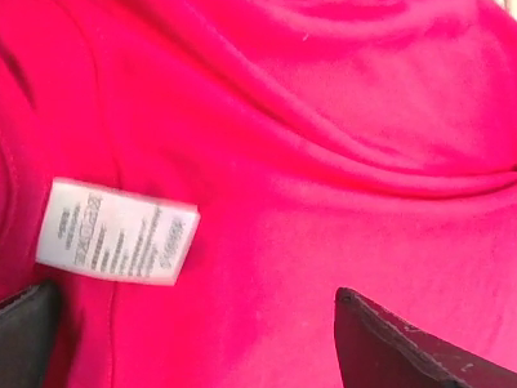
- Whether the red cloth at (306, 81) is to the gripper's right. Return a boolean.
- true
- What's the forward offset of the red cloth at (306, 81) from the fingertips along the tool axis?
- The red cloth at (306, 81) is 0.104 m ahead.
